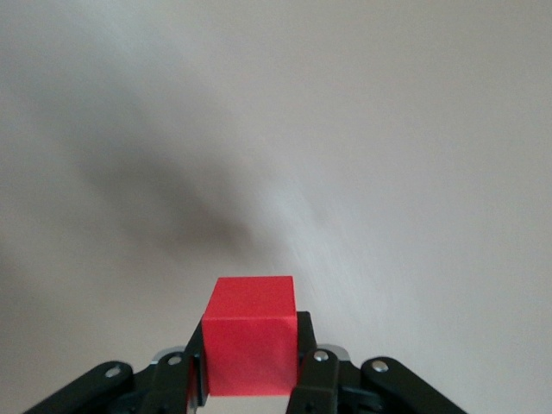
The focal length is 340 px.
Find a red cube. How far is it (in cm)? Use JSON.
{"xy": [250, 318], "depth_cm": 12.2}
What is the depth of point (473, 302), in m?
0.26
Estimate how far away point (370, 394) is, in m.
0.10
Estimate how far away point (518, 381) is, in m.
0.27
